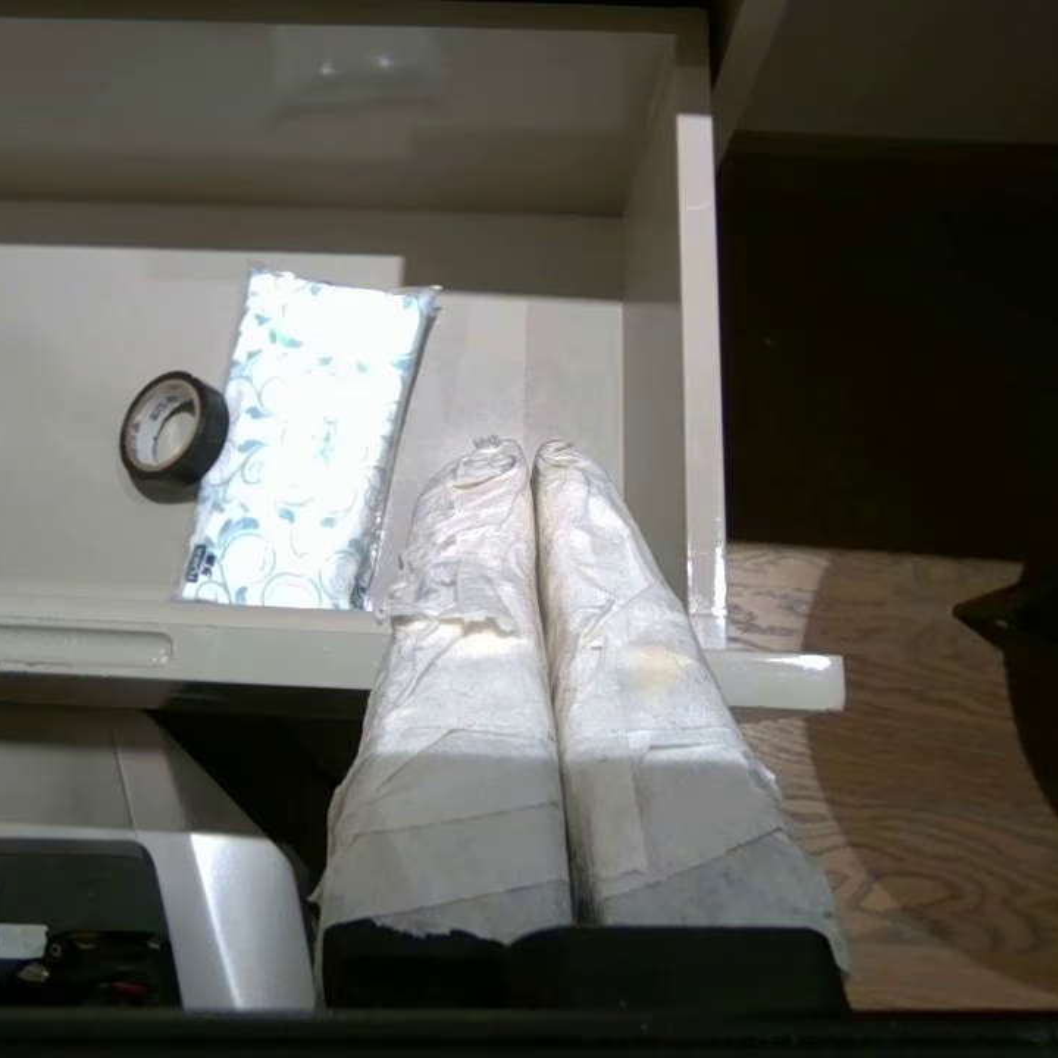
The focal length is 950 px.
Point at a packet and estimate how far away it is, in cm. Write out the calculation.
Position in the image: (309, 440)
Edges: (230, 428), (393, 465)
Span in pixels = √((393 - 230)² + (465 - 428)²) = 167 px
True span ≈ 9.0 cm
Distance from the camera = focal length × true span / span in pixels = 950 × 9.0 / 167 = 51.2 cm
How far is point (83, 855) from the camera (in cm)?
61.8
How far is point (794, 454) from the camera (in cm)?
93.4
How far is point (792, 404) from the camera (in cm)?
94.9
